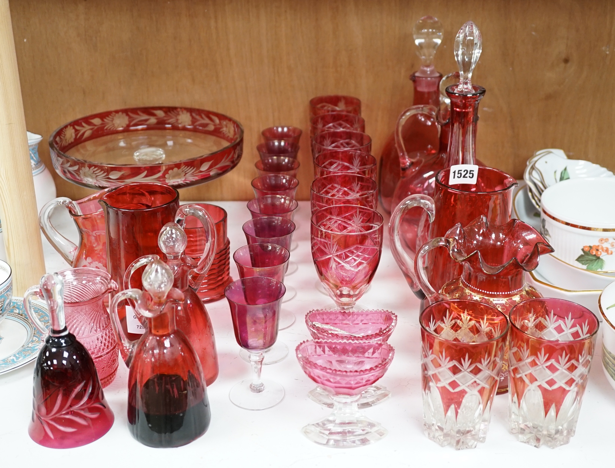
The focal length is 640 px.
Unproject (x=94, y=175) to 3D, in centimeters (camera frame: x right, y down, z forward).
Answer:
(-35, -9, 105)

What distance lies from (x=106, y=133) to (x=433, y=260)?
756mm

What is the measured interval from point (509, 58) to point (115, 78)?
0.79 meters

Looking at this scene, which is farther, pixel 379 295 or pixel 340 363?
pixel 379 295

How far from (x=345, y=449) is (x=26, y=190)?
603 millimetres

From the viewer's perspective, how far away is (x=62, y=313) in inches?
26.6

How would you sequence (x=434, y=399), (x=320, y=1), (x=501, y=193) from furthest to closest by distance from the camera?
(x=320, y=1)
(x=501, y=193)
(x=434, y=399)

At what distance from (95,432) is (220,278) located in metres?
0.35

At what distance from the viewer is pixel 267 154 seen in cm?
122

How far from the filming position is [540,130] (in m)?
1.34

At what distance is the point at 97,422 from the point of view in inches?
28.6

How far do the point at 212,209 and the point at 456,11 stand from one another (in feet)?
2.00

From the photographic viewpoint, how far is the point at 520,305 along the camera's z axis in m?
0.74

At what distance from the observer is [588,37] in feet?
4.09

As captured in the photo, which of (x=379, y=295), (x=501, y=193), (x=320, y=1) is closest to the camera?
(x=501, y=193)

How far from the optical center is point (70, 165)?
106 centimetres

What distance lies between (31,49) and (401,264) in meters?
0.86

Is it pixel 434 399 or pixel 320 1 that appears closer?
pixel 434 399

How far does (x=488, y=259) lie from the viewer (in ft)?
2.59

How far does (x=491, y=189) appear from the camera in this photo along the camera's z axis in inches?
36.4

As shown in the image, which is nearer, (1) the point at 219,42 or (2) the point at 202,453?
(2) the point at 202,453

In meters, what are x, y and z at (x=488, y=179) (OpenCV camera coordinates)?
(0.26, -0.08, 0.93)

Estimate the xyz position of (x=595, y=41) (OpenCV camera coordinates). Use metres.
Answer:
(0.56, -0.37, 1.25)
